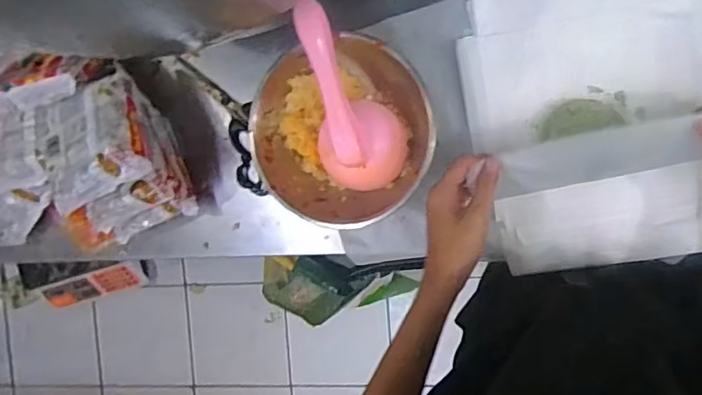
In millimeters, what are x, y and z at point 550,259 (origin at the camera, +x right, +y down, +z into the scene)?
(222, 69, 576)

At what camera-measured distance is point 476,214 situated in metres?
0.503

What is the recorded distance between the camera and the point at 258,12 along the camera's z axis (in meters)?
0.549

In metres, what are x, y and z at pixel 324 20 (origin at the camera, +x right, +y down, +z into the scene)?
(-0.023, -0.173, 0.538)

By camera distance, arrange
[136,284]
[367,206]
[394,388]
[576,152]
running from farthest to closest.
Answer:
1. [136,284]
2. [367,206]
3. [576,152]
4. [394,388]

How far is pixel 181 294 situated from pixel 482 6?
141.5 cm

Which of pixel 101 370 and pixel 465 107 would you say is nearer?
pixel 465 107

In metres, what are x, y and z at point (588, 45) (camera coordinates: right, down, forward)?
(0.254, -0.162, 0.540)

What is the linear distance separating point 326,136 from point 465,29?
19.2 cm

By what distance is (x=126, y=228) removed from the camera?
696mm

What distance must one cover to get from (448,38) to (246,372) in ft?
4.629

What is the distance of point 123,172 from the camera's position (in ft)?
2.002

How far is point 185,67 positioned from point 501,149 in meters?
0.388

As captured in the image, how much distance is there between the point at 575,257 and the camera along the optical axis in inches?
22.35

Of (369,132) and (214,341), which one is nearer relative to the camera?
(369,132)

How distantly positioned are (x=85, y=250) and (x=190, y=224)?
0.464 ft

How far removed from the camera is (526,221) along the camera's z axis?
1.887ft

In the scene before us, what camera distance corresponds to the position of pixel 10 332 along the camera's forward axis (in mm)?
1928

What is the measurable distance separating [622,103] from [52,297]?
1746 mm

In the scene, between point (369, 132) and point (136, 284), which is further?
point (136, 284)

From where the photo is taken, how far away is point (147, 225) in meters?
0.706

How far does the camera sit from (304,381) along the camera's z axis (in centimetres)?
168.0

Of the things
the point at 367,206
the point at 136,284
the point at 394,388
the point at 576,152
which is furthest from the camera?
the point at 136,284
